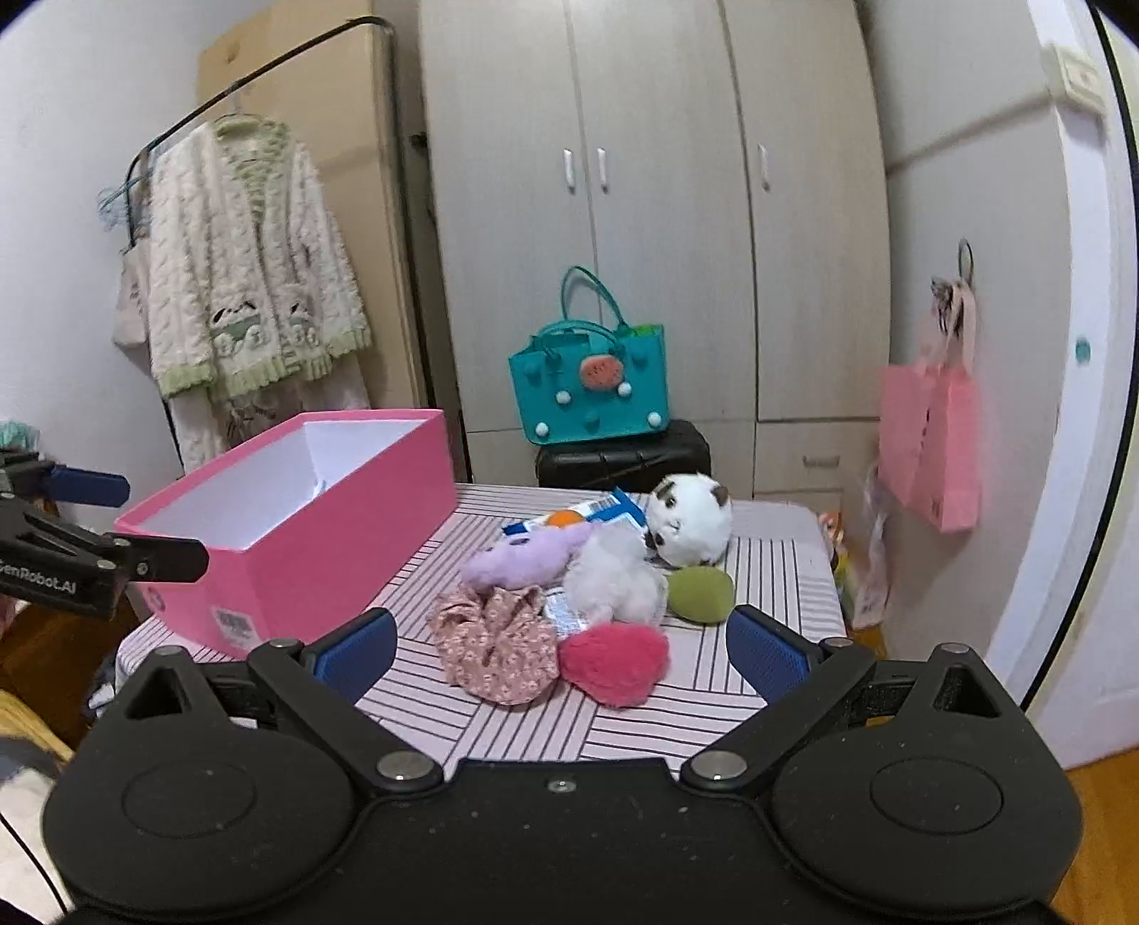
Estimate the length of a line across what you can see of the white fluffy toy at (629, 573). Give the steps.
Real size ≈ 6.5 cm
Endpoints: (566, 572), (664, 575)
Apparent size = sqrt((664 - 566)^2 + (575 - 572)^2) = 98 px
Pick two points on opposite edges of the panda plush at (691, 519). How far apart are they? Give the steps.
Real size ≈ 6.9 cm
Endpoints: (646, 523), (732, 517)
Apparent size = sqrt((732 - 646)^2 + (523 - 517)^2) = 86 px
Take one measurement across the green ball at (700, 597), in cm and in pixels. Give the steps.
Real size ≈ 4.1 cm
Endpoints: (700, 566), (700, 625)
Apparent size = 625 - 566 = 59 px
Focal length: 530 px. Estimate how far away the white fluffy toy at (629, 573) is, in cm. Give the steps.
Depth = focal length * real size / apparent size = 530 * 6.5 / 98 = 35.2 cm
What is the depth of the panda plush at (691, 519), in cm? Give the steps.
Depth = focal length * real size / apparent size = 530 * 6.9 / 86 = 42.5 cm
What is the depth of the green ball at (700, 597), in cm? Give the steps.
Depth = focal length * real size / apparent size = 530 * 4.1 / 59 = 36.8 cm
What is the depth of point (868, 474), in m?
1.099
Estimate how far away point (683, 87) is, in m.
0.856
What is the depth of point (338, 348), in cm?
113.8
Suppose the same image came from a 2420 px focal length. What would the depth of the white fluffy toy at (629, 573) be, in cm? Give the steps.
Depth = focal length * real size / apparent size = 2420 * 6.5 / 98 = 160.5 cm
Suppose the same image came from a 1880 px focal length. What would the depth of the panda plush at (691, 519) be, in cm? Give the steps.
Depth = focal length * real size / apparent size = 1880 * 6.9 / 86 = 150.8 cm
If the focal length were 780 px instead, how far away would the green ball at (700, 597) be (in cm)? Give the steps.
Depth = focal length * real size / apparent size = 780 * 4.1 / 59 = 54.2 cm
